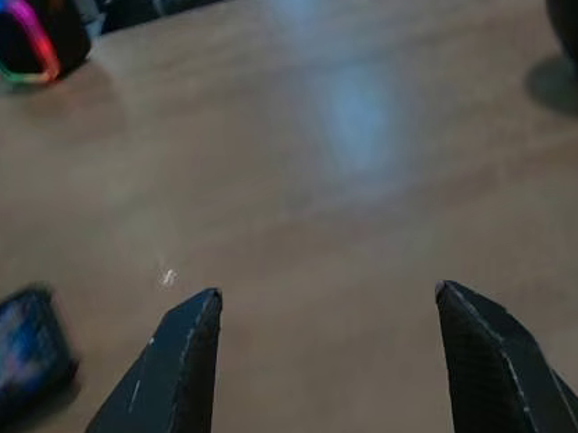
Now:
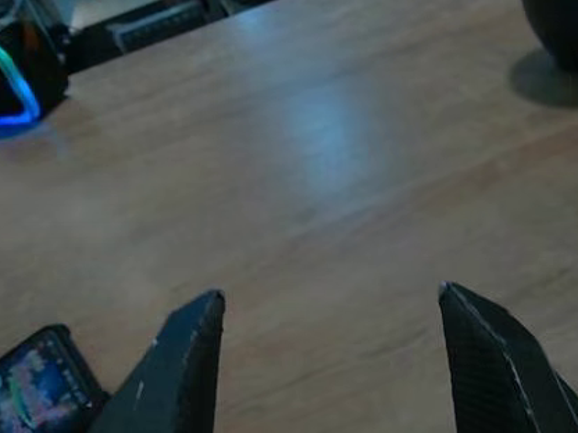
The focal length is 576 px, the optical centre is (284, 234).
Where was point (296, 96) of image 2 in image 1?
[311, 79]
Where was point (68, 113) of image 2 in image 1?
[88, 75]
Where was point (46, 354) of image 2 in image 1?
[23, 316]
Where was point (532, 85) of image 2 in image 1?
[549, 89]
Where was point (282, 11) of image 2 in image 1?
out of view
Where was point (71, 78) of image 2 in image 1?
[95, 41]
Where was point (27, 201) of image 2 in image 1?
[35, 160]
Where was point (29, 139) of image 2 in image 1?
[46, 98]
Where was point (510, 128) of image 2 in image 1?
[519, 132]
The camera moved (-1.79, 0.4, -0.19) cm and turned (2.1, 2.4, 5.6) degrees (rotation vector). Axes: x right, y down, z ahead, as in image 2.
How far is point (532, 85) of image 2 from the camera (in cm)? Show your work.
Match in image 1: (549, 89)
Lens distortion: small
With the camera's turn undone = (549, 89) rotated by (-2.1, -2.4, -5.6) degrees = (504, 90)
Parallax in x = 504 - 532 = -28 px
Pixels from centre = 504 - 284 = 220 px
Depth = (focal length × move right - pixels from centre × move ahead) / parallax = (576 × (-1.79) - 220 × (-0.19)) / (-28) = (-1031.04 - (-41.8)) / (-28) = -989.24 / (-28) = 35.3 cm
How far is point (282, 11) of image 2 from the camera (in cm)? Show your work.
Match in image 1: out of view, so can't triangulate
Depth by eye ≈ 60.0 cm
